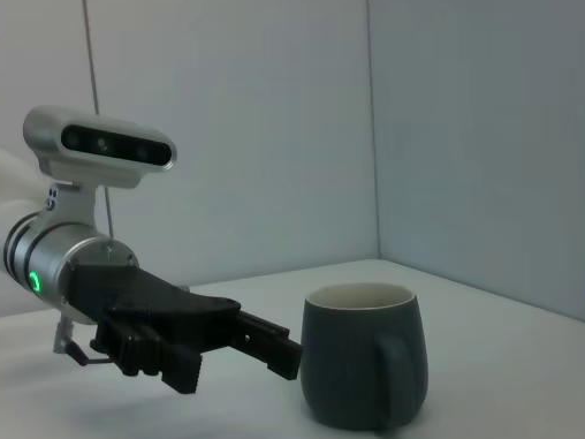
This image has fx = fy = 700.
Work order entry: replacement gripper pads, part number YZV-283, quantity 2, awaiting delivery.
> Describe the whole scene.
A robot arm with a black gripper and a camera mounted on top reaches in from the left over a white surface. A dark blue-grey mug with a pale interior stands close to the gripper. Plain, light-coloured panels form the background.
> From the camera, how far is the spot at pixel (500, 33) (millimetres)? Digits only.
751
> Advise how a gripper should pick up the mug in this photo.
Grip it gently by its handle or around its sides, keeping it upright in case there is something in it.
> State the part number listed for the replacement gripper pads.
YZV-283
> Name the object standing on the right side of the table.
A dark mug with a handle.
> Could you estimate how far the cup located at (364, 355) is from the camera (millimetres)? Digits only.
476
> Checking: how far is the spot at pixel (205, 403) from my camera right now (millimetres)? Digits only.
547
